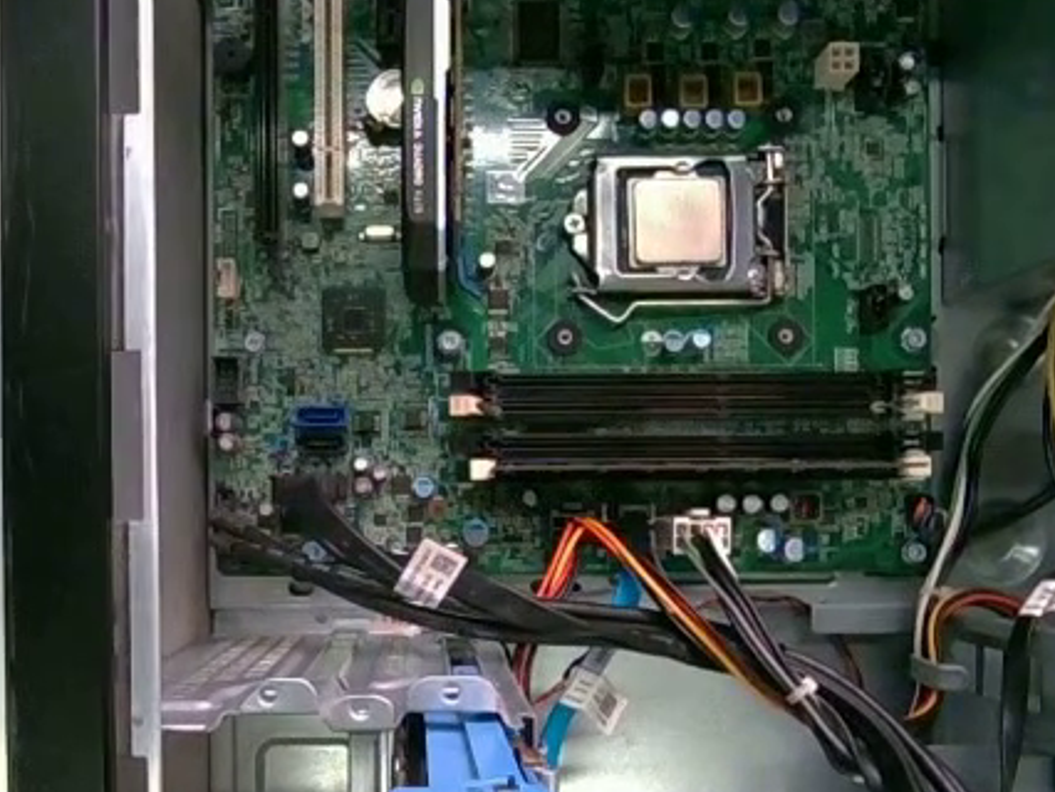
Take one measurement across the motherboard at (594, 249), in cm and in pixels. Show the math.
True size: about 24.3 cm
Opposite edges: (216, 249), (932, 249)
Apparent size = 932 - 216 = 716 px
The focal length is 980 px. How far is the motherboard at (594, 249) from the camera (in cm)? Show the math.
Distance = focal length * true size / apparent size = 980 * 24.3 / 716 = 33.3 cm
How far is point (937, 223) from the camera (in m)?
0.336
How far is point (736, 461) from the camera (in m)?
0.320
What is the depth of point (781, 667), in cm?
27.6
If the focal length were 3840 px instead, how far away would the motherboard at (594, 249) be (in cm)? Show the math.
Distance = focal length * true size / apparent size = 3840 * 24.3 / 716 = 130.3 cm
